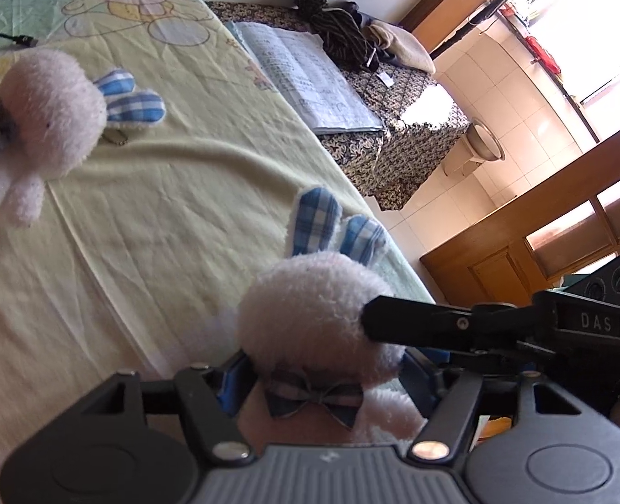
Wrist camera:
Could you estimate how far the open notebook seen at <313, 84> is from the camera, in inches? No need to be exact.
It's 21 in away.
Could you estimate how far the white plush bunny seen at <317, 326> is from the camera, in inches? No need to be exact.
It's 5 in away.
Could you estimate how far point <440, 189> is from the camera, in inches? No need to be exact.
It's 77 in away.
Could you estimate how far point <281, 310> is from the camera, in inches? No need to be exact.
It's 5 in away.
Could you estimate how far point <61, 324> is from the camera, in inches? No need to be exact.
It's 5 in away.
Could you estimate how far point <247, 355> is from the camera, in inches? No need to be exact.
It's 5 in away.
